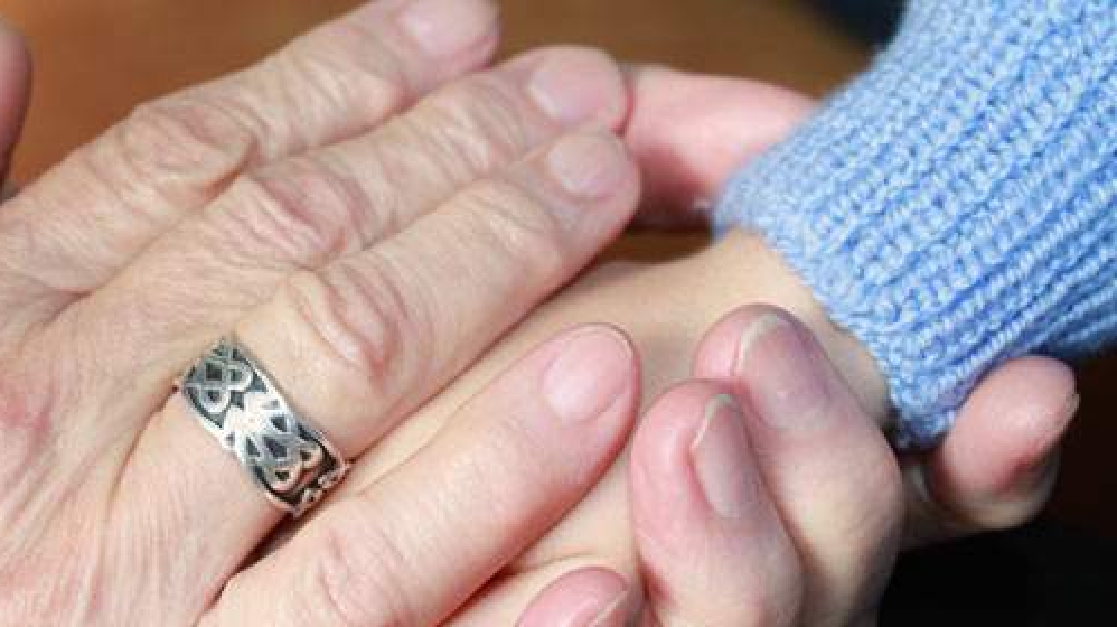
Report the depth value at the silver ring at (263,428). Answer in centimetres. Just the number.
26.7
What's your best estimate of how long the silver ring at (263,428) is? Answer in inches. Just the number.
0.8
